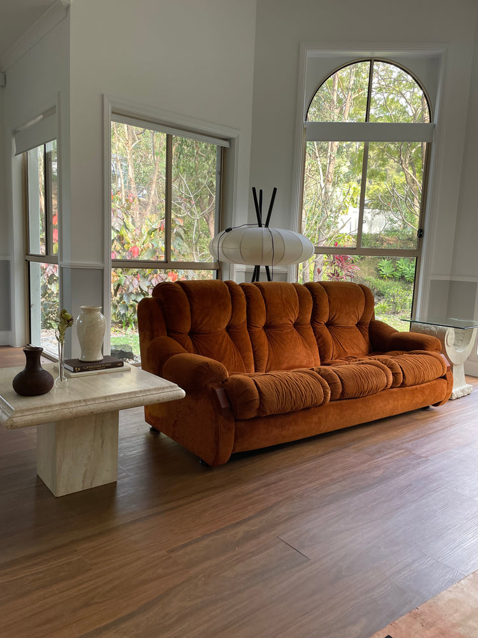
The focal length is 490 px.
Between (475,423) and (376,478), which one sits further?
(475,423)

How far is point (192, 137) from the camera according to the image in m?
4.74

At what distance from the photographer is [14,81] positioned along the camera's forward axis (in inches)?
191

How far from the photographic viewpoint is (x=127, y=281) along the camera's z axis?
452 centimetres

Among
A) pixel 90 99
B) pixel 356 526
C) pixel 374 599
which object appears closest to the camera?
pixel 374 599

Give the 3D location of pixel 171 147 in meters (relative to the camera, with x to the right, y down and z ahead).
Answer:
(-0.65, -1.63, 4.63)

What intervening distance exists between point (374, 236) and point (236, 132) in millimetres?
1809

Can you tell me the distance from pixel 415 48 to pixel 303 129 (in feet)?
4.35

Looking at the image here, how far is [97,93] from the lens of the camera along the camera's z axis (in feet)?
12.9

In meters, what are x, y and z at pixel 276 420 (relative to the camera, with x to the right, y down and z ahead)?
(0.21, 0.56, 2.68)

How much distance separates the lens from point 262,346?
3.32 metres

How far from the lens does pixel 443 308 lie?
204 inches

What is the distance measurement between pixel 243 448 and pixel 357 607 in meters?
1.10

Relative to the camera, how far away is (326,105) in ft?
16.9

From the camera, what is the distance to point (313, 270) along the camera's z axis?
5371 mm

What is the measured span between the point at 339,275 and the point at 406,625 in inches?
175

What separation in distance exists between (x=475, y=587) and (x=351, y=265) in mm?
4213

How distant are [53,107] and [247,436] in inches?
129

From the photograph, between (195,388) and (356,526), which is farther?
(195,388)

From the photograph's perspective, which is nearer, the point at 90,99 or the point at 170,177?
the point at 90,99

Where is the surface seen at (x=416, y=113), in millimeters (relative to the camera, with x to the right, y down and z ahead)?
(1841, -2132, 5055)

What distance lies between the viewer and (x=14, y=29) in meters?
4.32

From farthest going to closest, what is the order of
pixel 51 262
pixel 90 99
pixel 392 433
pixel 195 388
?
pixel 51 262
pixel 90 99
pixel 392 433
pixel 195 388
